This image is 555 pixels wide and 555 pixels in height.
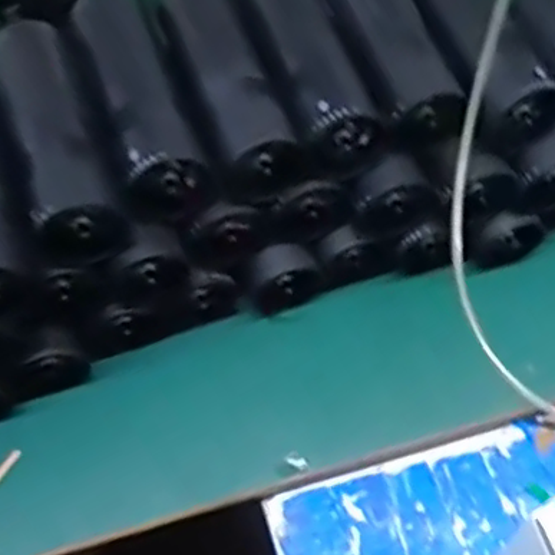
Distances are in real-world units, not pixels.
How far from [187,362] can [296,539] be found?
0.512 feet

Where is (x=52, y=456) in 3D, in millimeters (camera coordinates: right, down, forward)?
(-159, 129, 577)

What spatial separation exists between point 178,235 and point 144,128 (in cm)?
7.3

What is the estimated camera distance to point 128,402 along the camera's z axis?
1.968ft

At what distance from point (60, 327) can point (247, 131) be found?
181 millimetres

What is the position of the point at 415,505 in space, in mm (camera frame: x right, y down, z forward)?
(99, 164, 563)

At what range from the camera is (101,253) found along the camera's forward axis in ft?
1.745

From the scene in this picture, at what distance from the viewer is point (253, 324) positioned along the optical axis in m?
0.627

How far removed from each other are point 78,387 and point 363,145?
0.882ft

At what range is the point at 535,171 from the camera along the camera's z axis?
582 millimetres

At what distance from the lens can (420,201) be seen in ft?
1.929

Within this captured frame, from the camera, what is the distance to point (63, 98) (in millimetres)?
547

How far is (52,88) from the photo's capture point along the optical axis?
0.554m

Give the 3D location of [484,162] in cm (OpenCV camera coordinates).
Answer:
(14.5, -7.7, 57.8)

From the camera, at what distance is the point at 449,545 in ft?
1.793

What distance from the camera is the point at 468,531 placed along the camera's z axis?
0.551 m

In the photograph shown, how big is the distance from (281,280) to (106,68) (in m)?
0.180
